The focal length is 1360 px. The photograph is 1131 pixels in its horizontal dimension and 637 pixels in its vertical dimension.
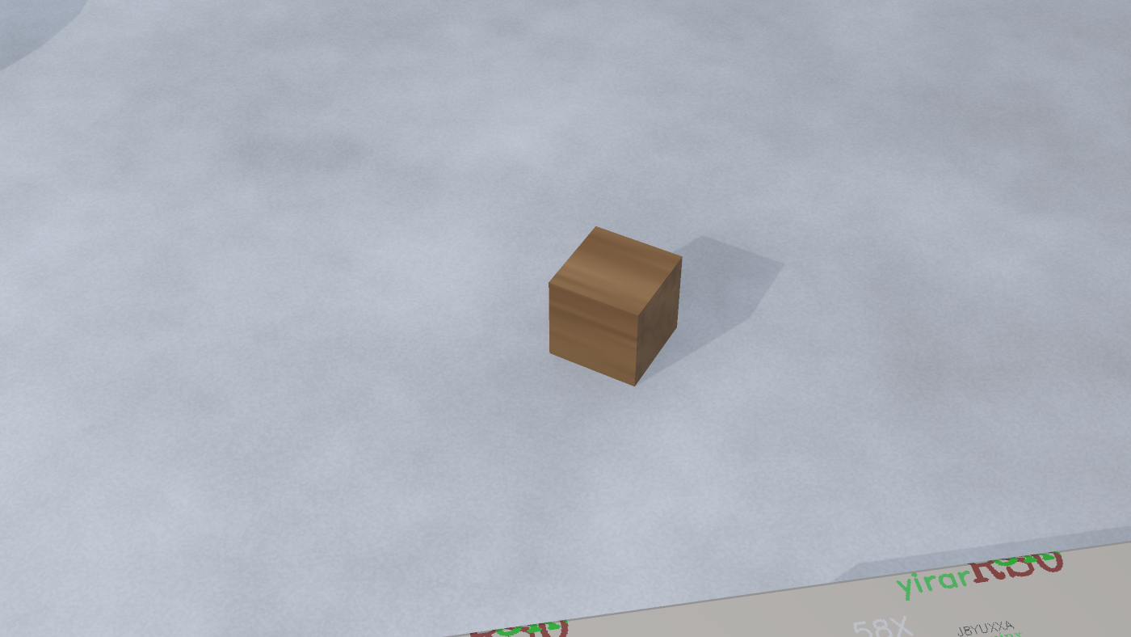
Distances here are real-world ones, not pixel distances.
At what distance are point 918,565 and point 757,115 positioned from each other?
15.5 cm

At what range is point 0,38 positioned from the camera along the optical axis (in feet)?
1.353

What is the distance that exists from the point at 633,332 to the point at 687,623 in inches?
5.61

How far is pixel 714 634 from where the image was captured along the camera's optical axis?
155 mm

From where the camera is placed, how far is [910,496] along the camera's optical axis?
0.284 m

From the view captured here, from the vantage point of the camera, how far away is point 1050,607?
15.8 cm

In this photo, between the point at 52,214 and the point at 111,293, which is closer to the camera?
the point at 111,293

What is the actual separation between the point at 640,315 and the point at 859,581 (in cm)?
13.7

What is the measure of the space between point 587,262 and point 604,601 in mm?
78

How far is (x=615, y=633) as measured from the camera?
155mm

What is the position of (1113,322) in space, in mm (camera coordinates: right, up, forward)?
(130, -1, 321)

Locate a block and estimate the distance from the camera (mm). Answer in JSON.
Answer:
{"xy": [614, 305], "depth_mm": 294}

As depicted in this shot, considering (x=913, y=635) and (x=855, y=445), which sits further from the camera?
(x=855, y=445)

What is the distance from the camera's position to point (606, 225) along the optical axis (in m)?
0.348

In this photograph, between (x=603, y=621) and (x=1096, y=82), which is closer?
(x=603, y=621)

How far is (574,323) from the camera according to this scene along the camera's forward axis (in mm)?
303

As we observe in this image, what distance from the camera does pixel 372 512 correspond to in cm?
28.1

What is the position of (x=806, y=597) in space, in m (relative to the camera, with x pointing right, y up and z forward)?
(0.028, -0.033, 0.159)
